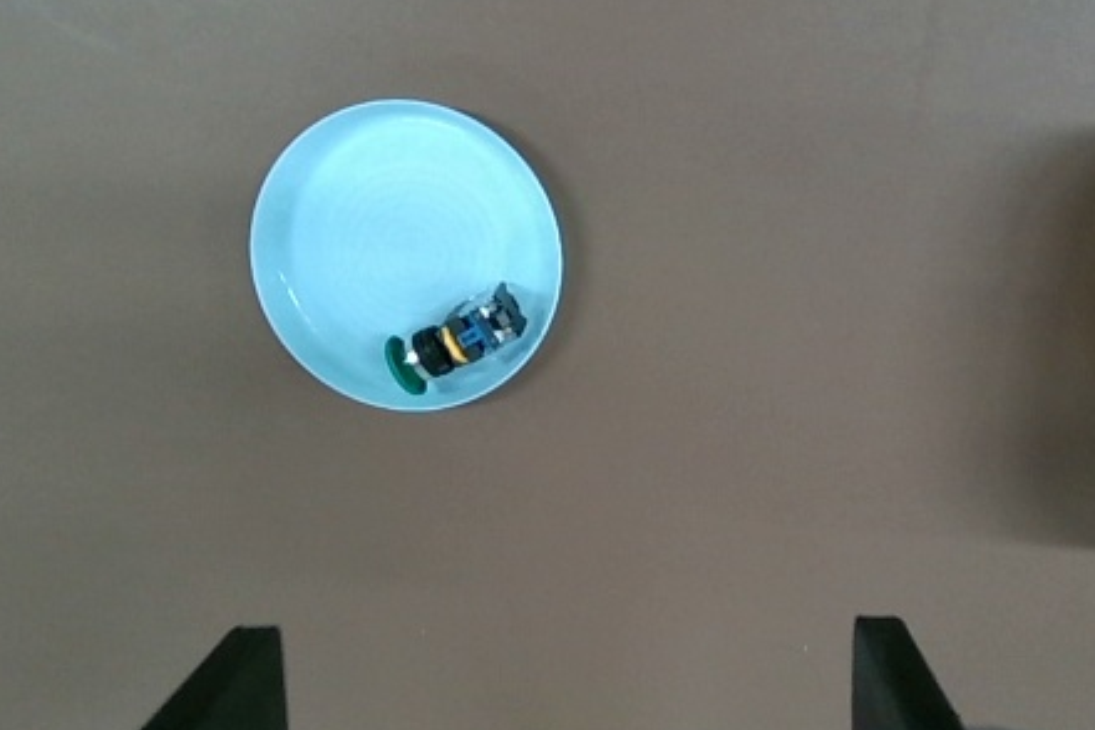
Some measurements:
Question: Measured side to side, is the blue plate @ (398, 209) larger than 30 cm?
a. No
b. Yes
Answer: a. No

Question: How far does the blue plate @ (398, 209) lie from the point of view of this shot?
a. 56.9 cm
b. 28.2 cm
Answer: a. 56.9 cm

